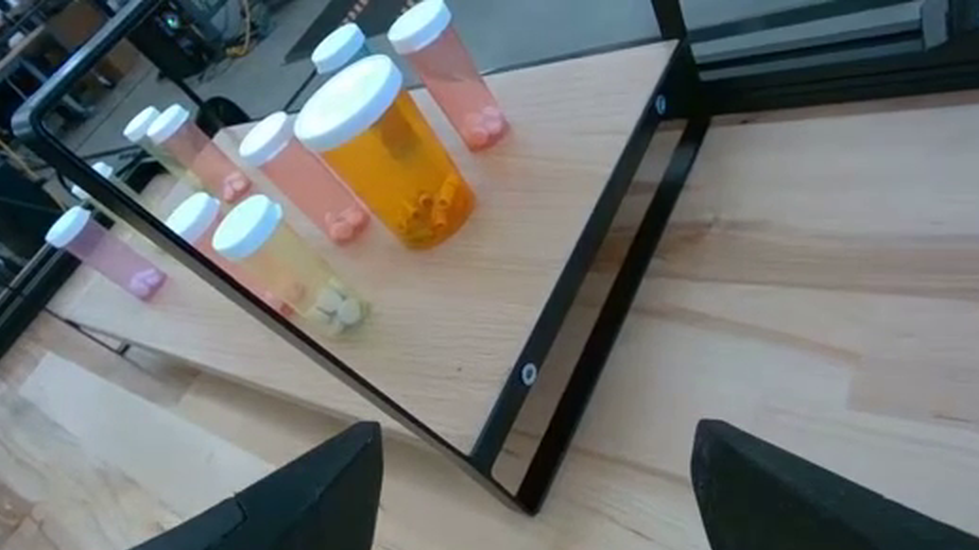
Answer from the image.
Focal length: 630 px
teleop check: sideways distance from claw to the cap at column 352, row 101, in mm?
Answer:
left 49 millimeters
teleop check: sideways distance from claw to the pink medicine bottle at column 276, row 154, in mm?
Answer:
left 85 millimeters
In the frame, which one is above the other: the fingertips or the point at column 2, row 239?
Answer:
the point at column 2, row 239
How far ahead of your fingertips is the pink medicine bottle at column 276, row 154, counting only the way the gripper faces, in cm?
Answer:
14.9 centimeters
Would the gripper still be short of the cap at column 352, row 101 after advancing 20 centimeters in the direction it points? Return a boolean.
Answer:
false
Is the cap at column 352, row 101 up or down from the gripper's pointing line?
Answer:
up
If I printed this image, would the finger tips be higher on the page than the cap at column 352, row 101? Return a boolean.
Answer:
false
